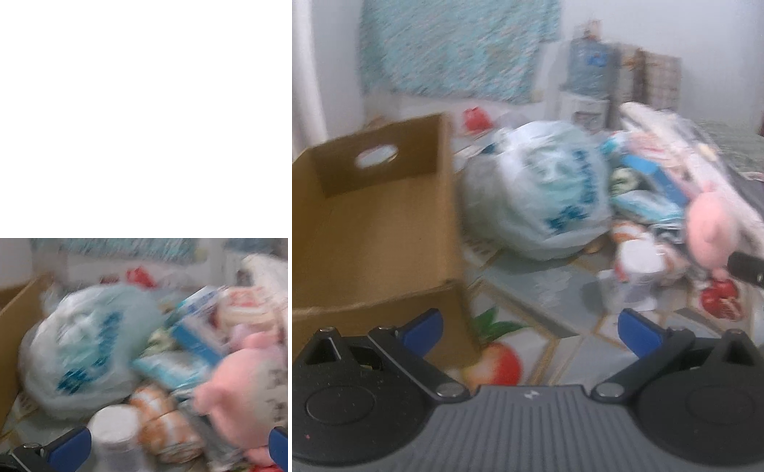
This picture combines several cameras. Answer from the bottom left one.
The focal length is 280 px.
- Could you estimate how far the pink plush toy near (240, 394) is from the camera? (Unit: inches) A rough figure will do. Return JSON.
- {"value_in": 9}
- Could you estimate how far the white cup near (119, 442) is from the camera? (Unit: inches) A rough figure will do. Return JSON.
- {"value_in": 9}
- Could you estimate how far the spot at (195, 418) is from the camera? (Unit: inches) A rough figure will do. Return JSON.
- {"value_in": 11}
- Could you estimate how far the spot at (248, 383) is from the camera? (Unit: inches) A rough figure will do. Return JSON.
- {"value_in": 9}
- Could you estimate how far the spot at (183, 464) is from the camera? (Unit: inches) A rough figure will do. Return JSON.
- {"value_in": 11}
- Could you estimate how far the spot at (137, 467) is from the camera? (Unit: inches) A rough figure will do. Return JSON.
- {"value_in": 10}
